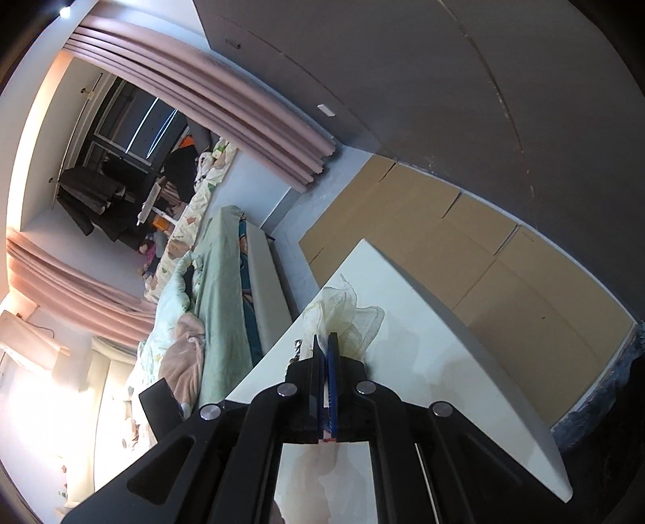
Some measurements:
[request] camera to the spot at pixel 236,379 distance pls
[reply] 55.7 centimeters.
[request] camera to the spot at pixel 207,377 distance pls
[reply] 57.2 centimeters.
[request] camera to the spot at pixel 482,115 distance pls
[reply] 33.7 centimeters.
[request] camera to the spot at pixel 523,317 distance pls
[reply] 45.8 centimeters.
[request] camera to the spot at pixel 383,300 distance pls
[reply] 26.0 centimeters.
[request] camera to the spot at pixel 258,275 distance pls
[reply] 111.5 centimeters.
